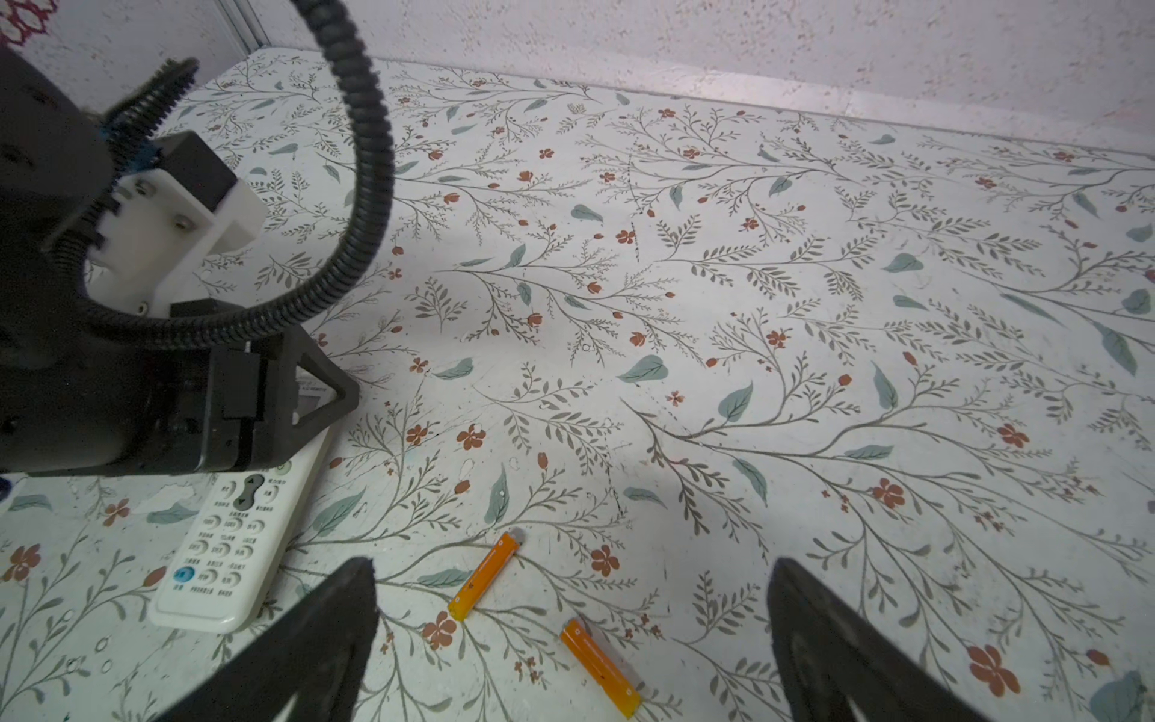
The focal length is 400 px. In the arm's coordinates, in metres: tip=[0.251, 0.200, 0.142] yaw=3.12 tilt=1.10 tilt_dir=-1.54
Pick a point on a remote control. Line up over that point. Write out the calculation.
Remote control: pixel (230, 537)
Spot straight below the gripper: (594, 624)
Gap right in the picture ≈ -0.187 m
Gap up in the picture ≈ 0.036 m
Picture right, in the arm's axes = (cos(yaw), sin(yaw)) = (cos(3.12), sin(3.12)) = (-1.000, 0.022)
Picture up, in the arm's axes = (-sin(yaw), cos(yaw)) = (-0.022, -1.000)
Move = gap right × picture right + gap up × picture up = -0.187 × (-1.000, 0.022) + 0.036 × (-0.022, -1.000) = (0.186, -0.040) m
New position = tip + move = (0.251, 0.200) + (0.186, -0.040) = (0.437, 0.160) m
Distance to move = √(0.186² + (-0.040)²) = 0.190 m
Lined up already (within 0.02 m)? 0.190 ≥ 0.02, so no
